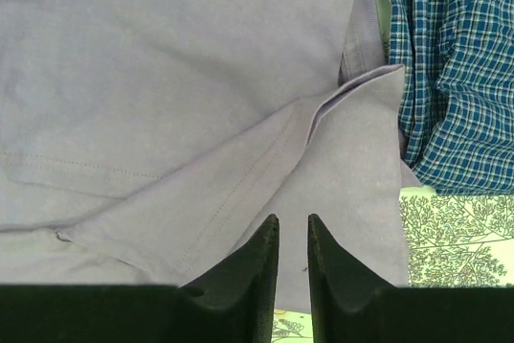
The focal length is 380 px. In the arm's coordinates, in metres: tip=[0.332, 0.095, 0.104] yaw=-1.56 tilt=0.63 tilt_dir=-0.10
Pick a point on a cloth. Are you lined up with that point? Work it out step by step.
Cloth: at (501, 116)
Where the gripper would land if lowered straight down: (283, 170)
Error right in the image ≈ 0.119 m
Error up in the image ≈ 0.036 m
Image right, in the arm's axes = (cos(yaw), sin(yaw)) = (cos(-1.56), sin(-1.56)) = (0.011, -1.000)
Image up, in the arm's axes = (-sin(yaw), cos(yaw)) = (1.000, 0.011)
Move = error right * image right + error up * image up = 0.119 * (0.011, -1.000) + 0.036 * (1.000, 0.011) = (0.037, -0.119) m
New position = tip + move = (0.332, 0.095) + (0.037, -0.119) = (0.369, -0.024) m
Distance to move = sqrt(0.037^2 + (-0.119)^2) = 0.125 m
Lined up (within 0.02 m)? 0.125 >= 0.02, so no
